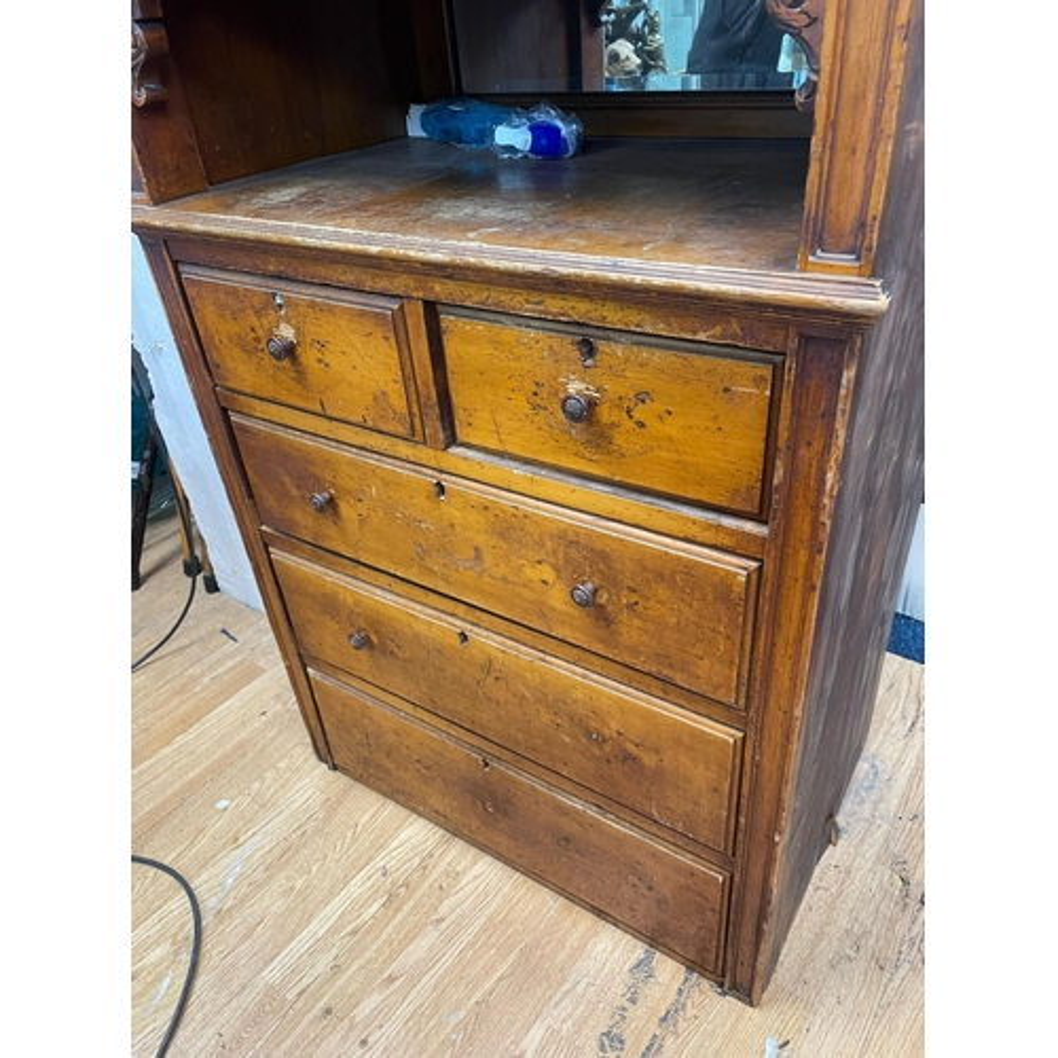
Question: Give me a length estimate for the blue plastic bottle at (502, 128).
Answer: 0.25 m

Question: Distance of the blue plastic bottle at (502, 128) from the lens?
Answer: 1.88 m

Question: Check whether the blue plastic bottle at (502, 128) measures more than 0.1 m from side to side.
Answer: no

